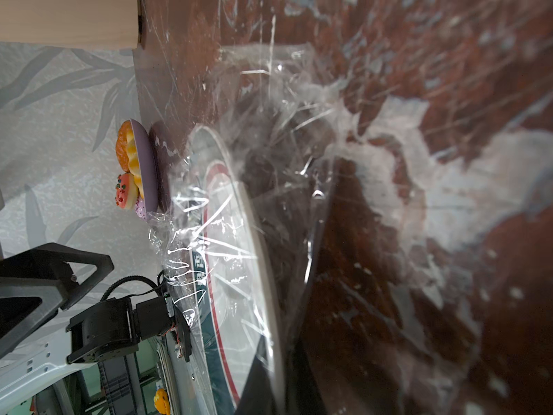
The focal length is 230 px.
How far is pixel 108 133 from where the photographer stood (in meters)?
0.593

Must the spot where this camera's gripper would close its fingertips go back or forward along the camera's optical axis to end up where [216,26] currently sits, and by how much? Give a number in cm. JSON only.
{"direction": "forward", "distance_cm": 5.0}

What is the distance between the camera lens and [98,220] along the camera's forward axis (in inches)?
24.82

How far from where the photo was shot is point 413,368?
0.218 ft

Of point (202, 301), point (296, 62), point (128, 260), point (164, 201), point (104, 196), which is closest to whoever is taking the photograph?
point (296, 62)

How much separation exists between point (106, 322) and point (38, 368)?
0.102 metres

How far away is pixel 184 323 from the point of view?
0.397 metres

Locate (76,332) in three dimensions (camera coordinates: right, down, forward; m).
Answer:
(-0.319, 0.185, 0.371)

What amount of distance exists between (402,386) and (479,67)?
0.080 meters

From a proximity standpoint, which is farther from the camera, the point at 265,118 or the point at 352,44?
the point at 265,118

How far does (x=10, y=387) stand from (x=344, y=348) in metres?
0.524

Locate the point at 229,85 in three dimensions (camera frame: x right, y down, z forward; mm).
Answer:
(-29, -68, 141)

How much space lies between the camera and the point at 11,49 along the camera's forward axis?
0.474 meters

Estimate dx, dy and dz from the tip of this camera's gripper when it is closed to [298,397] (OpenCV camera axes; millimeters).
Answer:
(5, -3, -32)

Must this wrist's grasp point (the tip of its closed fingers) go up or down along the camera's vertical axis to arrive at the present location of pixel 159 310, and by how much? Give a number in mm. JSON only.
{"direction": "down", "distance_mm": 131}

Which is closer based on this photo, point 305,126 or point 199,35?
point 305,126

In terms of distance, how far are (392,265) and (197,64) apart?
189 millimetres

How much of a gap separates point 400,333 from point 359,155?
5.1 centimetres

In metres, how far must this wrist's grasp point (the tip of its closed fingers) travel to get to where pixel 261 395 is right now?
0.032

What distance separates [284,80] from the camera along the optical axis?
97 mm

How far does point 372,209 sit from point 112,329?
0.461m

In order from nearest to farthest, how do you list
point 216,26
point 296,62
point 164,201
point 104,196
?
point 296,62 → point 216,26 → point 164,201 → point 104,196

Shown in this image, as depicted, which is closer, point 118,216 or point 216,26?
point 216,26

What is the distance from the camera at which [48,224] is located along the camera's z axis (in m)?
0.577

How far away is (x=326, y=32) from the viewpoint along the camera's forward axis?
76 millimetres

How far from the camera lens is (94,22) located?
13.14 inches

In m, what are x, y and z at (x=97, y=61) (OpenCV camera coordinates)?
(-0.415, -0.317, 0.547)
